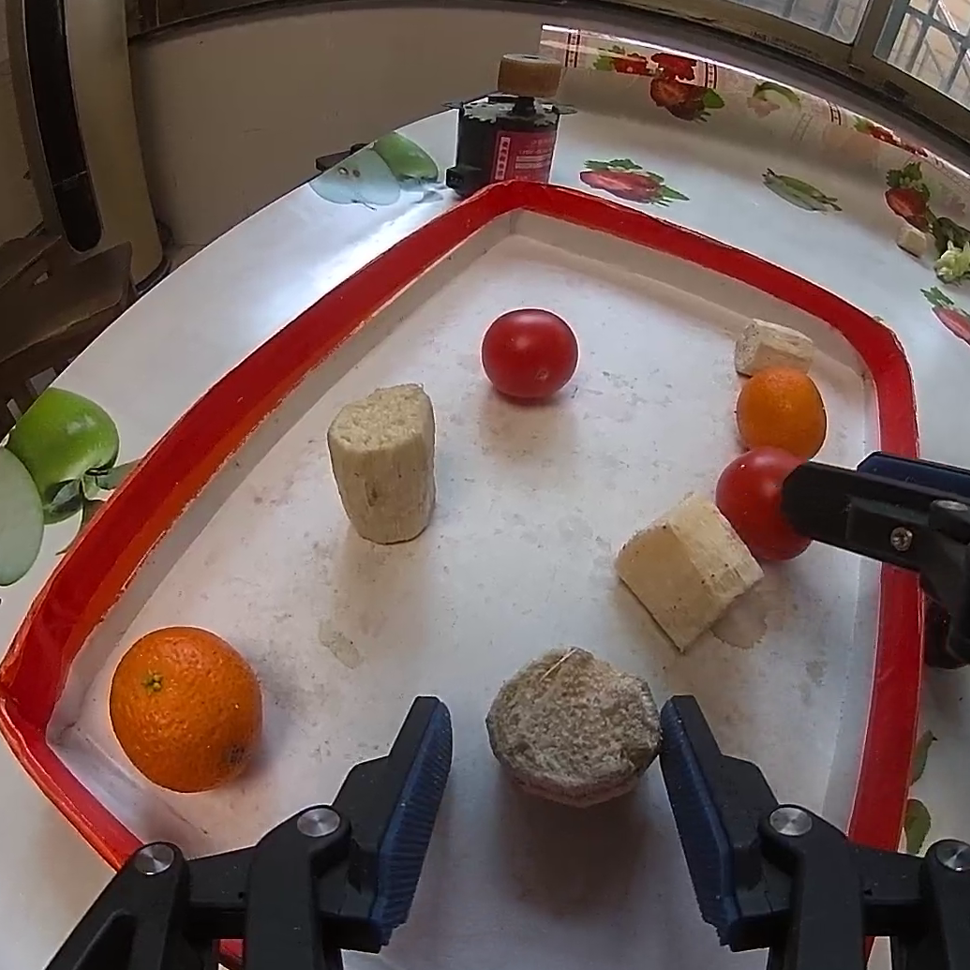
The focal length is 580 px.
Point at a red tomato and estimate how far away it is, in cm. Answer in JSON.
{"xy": [752, 501], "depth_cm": 15.5}
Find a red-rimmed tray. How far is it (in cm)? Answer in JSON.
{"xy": [226, 436], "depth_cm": 14.8}
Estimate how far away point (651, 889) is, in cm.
11.8
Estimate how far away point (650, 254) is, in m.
0.247
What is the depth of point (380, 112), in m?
1.099
